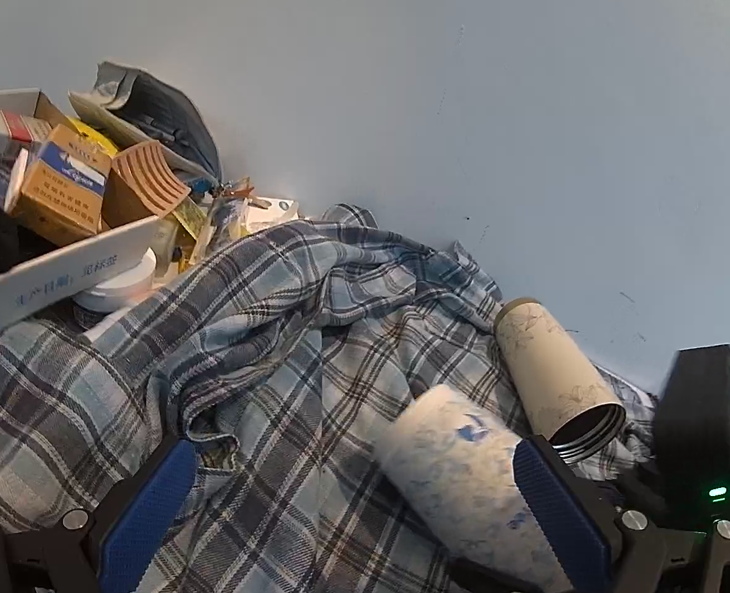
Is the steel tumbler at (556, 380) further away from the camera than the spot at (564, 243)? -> No.
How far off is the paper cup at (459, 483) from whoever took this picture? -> 16.0 cm.
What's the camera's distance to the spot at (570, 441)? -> 29.7 cm.
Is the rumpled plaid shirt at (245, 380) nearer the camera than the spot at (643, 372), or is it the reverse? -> The rumpled plaid shirt at (245, 380).
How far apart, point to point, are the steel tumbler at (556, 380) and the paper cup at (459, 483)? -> 16.4 cm.
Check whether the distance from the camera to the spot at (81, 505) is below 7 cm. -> No.
